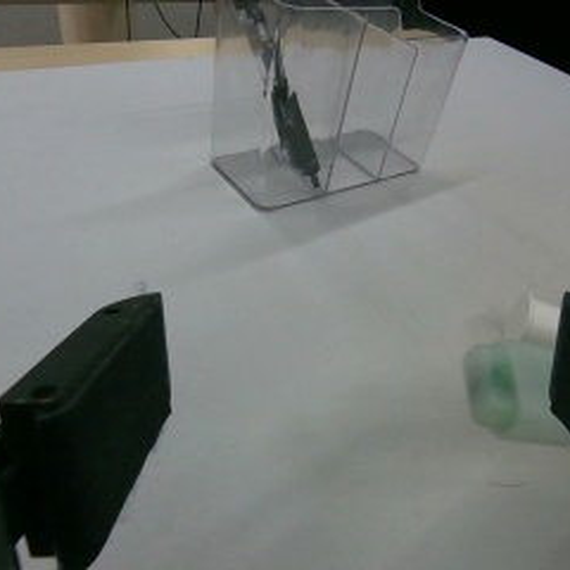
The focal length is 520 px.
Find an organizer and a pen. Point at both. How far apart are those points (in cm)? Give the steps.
Organizer: at (388, 96), depth ≈ 27.0 cm
Pen: at (293, 127), depth ≈ 24.6 cm
Offset in the image plane ≈ 5.4 cm
Depth offset = 27.0 − 24.6 = 2.4 cm
Straight-line distance = √(offset in the image plane² + depth offset²) = √(5.4² + 2.4²) = 5.9 cm
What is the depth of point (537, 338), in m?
0.21
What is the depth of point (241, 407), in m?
0.18
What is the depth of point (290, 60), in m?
0.22
